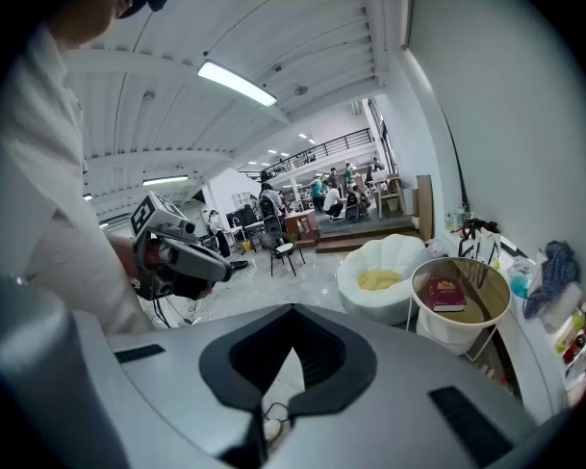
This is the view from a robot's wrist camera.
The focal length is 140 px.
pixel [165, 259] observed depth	0.17 m
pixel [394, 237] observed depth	1.34 m
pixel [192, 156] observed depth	2.81 m
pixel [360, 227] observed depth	2.83 m
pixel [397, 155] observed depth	2.69 m
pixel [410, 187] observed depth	2.36 m
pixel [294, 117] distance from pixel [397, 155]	2.48 m
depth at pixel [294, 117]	2.62 m
